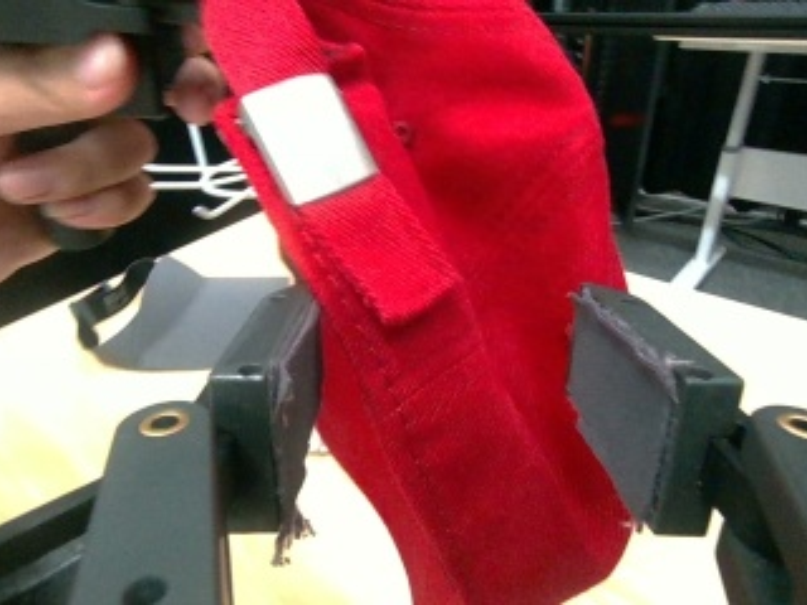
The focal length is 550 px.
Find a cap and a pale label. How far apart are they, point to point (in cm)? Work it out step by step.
Cap: at (465, 253), depth ≈ 14.7 cm
Pale label: at (308, 137), depth ≈ 11.9 cm
Gap across the image ≈ 4.4 cm
Depth gap = 14.7 - 11.9 = 2.8 cm
Distance = √(gap across the image² + depth gap²) = √(4.4² + 2.8²) = 5.2 cm
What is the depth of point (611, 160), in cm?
193.5
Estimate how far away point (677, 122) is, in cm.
202.3
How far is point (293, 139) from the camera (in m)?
0.118
